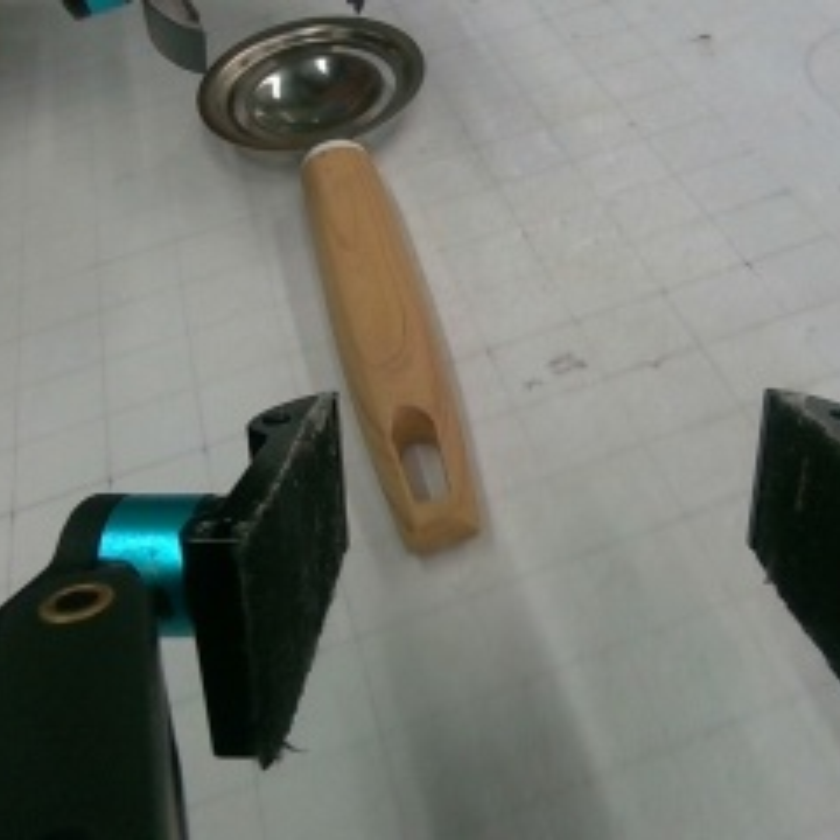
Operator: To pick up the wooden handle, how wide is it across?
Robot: about 2.3 cm
